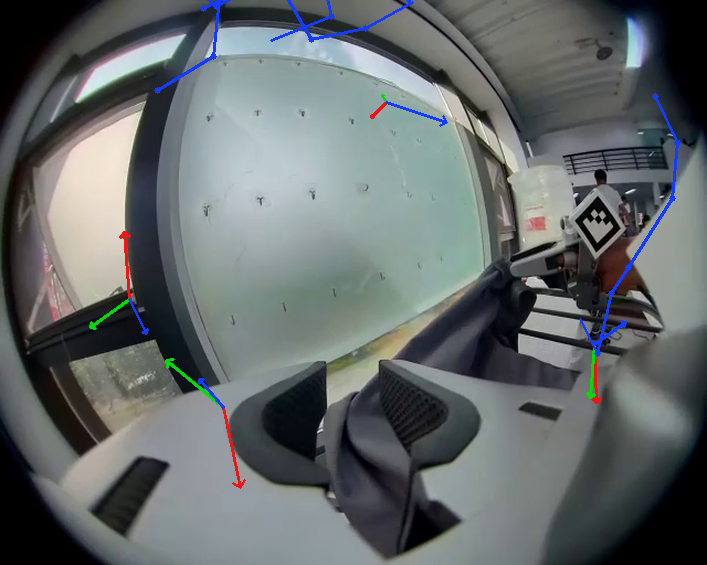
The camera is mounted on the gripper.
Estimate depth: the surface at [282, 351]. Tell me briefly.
0.448m.
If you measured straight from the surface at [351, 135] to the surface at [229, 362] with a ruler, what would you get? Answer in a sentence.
It's about 0.837m.
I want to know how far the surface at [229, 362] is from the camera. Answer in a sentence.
The surface at [229, 362] sits about 0.378m away.
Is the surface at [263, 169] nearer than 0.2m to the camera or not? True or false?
false
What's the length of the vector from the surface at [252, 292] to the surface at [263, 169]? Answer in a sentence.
I'd say 0.343m.
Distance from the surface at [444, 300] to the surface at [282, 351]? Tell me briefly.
approx 0.788m
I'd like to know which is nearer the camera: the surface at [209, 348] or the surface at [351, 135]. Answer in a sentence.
It's the surface at [209, 348].
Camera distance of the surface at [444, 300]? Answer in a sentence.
The surface at [444, 300] sits about 0.806m away.
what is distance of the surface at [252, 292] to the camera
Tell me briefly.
Depth: 0.401m.
